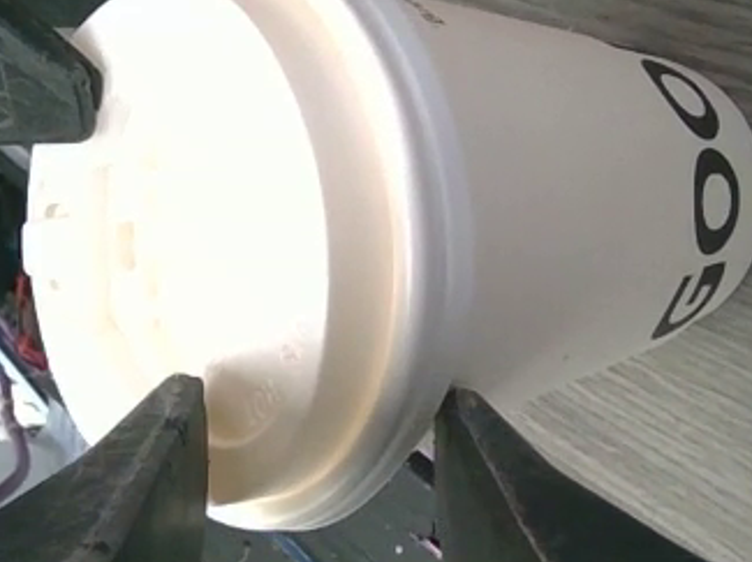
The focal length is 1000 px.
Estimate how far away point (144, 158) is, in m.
0.151
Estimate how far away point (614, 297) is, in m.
0.162
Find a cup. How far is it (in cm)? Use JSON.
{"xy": [401, 197], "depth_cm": 12.4}
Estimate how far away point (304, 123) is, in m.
0.123
